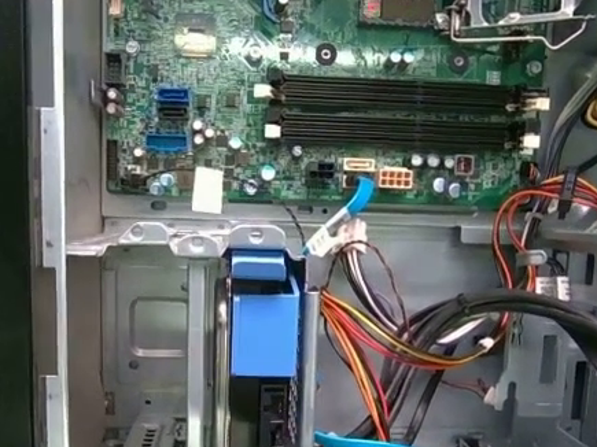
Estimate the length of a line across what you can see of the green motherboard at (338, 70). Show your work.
Real size ~ 24.0 cm
Edge pixels: (105, 64), (543, 76)
Size in pixels = sqrt((543 - 105)**2 + (76 - 64)**2) = 438 px
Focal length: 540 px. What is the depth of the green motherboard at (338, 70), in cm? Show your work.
Depth = focal length * real size / size in pixels = 540 * 24.0 / 438 = 29.6 cm
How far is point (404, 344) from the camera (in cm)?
25.0
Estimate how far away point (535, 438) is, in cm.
30.7
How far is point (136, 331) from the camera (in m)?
0.322
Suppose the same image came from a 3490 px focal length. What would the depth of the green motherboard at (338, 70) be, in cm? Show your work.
Depth = focal length * real size / size in pixels = 3490 * 24.0 / 438 = 191.2 cm
